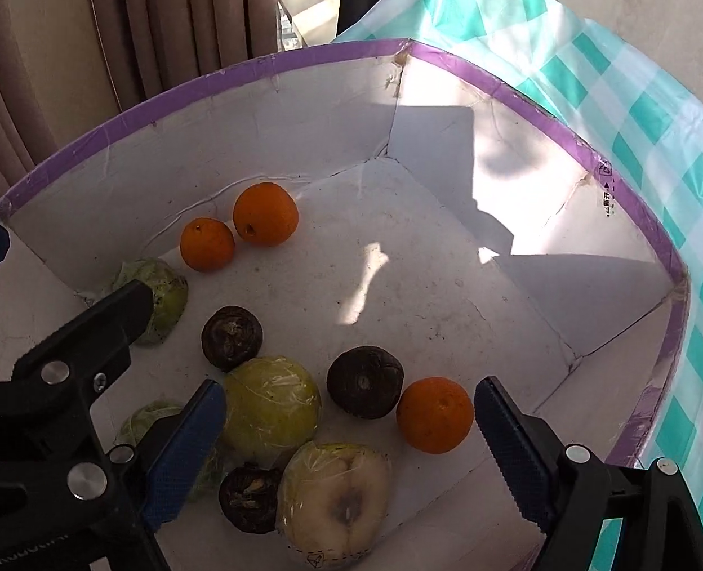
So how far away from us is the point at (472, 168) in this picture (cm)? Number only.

23.4

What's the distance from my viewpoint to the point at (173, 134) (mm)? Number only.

176

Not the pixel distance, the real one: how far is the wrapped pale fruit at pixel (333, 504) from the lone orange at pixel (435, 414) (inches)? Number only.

2.6

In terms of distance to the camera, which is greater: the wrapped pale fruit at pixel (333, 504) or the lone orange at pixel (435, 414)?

lone orange

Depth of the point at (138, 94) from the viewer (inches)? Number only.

22.5

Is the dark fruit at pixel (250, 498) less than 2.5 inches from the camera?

nope

